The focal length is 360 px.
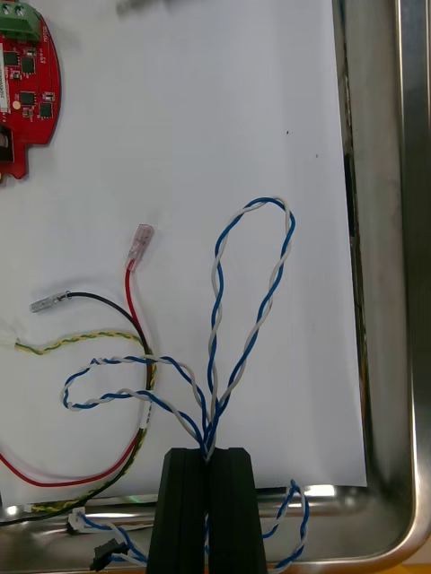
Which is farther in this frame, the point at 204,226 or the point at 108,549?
the point at 108,549

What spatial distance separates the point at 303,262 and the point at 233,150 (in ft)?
0.199

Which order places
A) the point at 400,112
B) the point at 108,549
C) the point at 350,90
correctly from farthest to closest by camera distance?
the point at 108,549, the point at 350,90, the point at 400,112

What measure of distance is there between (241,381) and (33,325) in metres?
0.113

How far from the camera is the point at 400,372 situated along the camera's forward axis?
154 millimetres

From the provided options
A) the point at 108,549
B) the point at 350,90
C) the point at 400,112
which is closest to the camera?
the point at 400,112

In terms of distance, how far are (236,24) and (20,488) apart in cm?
27.0

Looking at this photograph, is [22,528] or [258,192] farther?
[22,528]

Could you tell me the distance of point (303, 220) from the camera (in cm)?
16.4

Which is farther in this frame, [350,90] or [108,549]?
[108,549]

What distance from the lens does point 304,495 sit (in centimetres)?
19.3

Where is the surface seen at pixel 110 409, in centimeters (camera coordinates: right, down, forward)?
(-5.3, 6.7, 19.2)

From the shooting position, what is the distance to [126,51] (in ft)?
0.502

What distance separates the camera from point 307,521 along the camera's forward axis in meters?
0.185

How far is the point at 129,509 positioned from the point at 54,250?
0.153 metres

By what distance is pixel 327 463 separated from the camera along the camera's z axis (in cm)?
19.1

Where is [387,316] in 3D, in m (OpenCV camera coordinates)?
(0.079, 0.013, 0.156)

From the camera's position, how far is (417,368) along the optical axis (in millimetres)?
145

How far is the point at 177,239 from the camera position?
0.169 m

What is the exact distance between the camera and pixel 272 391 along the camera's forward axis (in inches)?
7.23

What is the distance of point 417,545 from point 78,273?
206 millimetres

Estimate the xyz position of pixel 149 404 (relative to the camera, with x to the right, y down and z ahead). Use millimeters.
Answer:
(-31, 63, 190)

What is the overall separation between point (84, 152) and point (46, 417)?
143 mm
